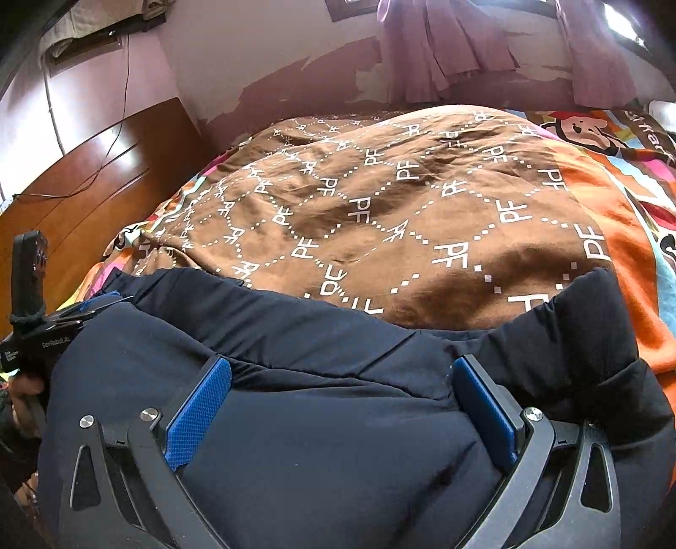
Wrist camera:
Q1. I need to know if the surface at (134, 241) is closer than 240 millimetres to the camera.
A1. No.

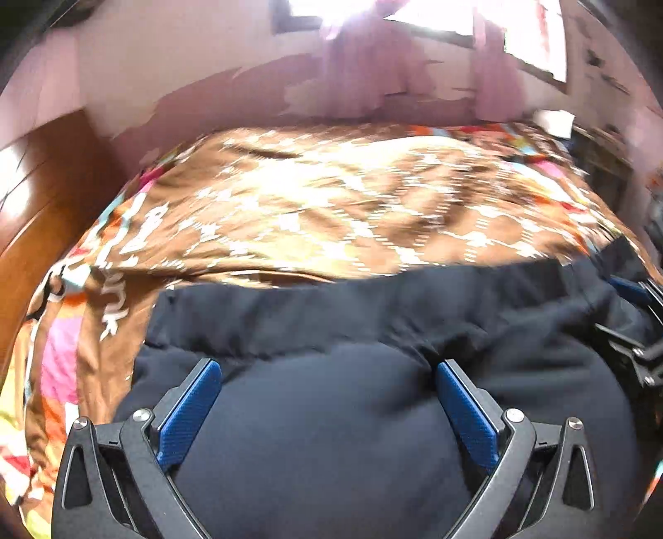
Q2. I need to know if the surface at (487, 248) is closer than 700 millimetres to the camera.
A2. Yes.

